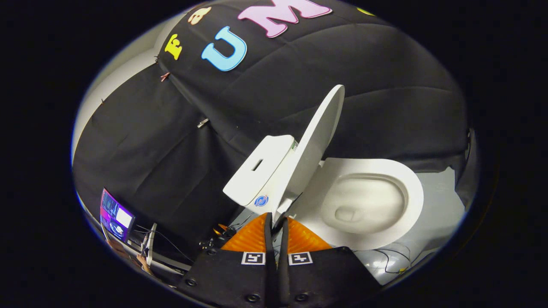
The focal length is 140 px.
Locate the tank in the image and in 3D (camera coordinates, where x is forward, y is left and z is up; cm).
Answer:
[261,169], at (53.1, 5.9, -4.2)

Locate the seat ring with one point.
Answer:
(402, 179)

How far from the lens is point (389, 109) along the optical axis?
1.375 ft

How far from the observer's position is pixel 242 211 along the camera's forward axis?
1.47m

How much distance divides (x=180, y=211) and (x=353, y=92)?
1567 millimetres

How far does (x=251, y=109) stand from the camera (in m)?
0.80

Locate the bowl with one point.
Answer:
[363, 205]

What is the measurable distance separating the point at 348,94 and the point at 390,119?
23.8cm

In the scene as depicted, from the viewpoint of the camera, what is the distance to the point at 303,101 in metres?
0.60

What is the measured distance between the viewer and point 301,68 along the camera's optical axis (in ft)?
1.52

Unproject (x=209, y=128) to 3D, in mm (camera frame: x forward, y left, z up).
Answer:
(1237, 654, 349)

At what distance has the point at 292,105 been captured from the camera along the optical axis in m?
0.65

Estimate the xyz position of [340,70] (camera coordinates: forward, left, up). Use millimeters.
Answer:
(396, -248, 398)

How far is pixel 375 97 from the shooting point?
0.42 m

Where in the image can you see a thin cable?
(388, 258)

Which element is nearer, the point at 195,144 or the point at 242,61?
the point at 242,61

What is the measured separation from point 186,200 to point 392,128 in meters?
1.59

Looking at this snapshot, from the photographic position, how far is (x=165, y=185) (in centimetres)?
92.0

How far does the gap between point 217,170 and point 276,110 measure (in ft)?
2.97

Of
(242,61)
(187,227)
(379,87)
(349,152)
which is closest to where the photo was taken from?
(379,87)

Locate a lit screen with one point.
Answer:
(120, 217)

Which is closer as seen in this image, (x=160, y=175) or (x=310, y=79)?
(x=310, y=79)
